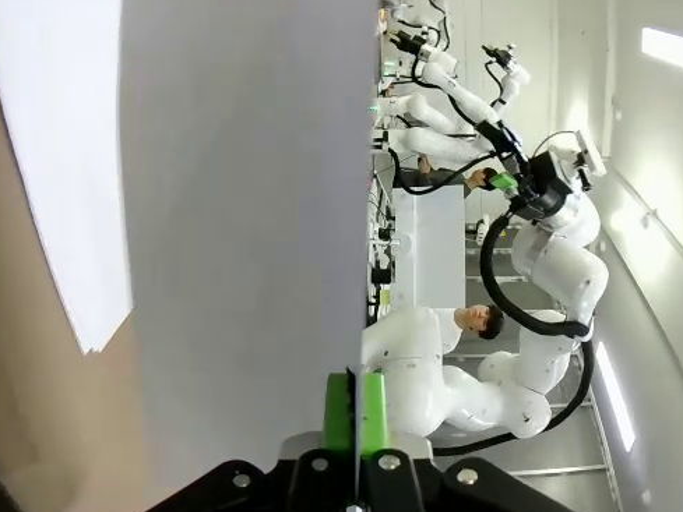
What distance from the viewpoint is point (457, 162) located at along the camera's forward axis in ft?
7.775

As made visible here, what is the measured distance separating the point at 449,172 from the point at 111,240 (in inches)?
88.91

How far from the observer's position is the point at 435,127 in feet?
7.973

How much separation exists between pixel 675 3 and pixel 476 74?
97.35 inches

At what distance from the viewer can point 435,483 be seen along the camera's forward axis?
99mm

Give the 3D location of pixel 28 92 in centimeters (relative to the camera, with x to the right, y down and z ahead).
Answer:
(-18.5, -9.5, 24.6)

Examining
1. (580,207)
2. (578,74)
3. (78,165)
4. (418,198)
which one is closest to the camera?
(78,165)

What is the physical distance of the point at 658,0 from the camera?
2.444 meters

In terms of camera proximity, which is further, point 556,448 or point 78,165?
point 556,448

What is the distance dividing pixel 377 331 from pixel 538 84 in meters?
4.556

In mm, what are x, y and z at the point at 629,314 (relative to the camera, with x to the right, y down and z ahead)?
(2122, 443, 3290)

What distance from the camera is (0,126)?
22.8cm

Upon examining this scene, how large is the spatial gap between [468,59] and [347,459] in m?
5.021

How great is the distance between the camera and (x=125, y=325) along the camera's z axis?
1.180 feet

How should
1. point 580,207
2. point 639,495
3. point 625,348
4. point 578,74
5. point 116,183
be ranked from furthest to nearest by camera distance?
point 578,74 > point 625,348 > point 639,495 > point 580,207 > point 116,183

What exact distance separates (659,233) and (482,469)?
11.186 feet

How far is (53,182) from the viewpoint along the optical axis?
277mm

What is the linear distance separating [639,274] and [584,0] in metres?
2.391

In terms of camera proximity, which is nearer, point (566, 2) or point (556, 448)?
point (556, 448)

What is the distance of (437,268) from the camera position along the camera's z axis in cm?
243.9

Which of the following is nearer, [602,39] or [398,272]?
[398,272]

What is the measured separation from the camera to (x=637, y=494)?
111.59 inches

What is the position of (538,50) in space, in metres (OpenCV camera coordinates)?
(1.958, -2.028, 4.454)
